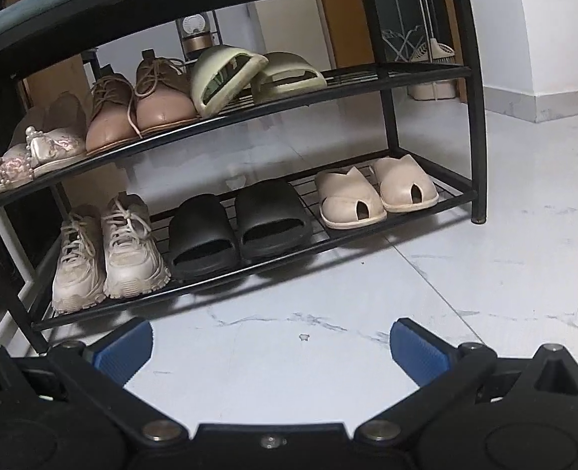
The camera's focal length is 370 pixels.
Question: Please identify which of the black two-shelf shoe rack at x=221, y=117 and the spot at pixel x=342, y=54 is nearest the camera.
Answer: The black two-shelf shoe rack at x=221, y=117.

Question: Give me the range from the camera to the spot at pixel x=550, y=199. [inches]
Answer: 25.3 inches.

Question: What depth does the camera see the spot at pixel x=276, y=34 at in inches?
Answer: 101.5 inches.

Question: How far does the spot at pixel x=387, y=307 lie from the point of view of this shot in inches?
Answer: 20.2 inches.

Question: What's the distance to the spot at pixel x=123, y=99 from the camera position in inches?
Answer: 20.0 inches.

